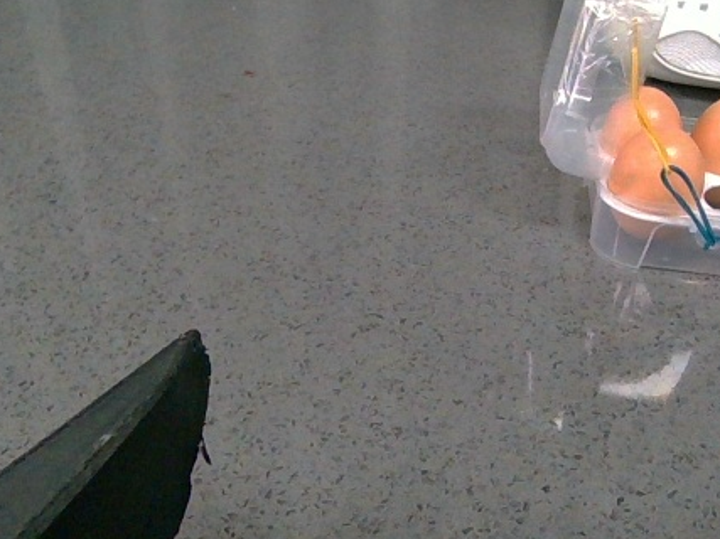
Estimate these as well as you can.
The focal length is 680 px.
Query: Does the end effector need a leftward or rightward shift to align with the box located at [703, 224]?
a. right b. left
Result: a.
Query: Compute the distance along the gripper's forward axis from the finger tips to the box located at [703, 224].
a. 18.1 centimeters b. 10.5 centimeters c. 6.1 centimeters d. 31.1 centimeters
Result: a.
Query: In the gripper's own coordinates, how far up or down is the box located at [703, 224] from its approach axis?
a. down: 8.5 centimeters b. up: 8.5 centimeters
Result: a.
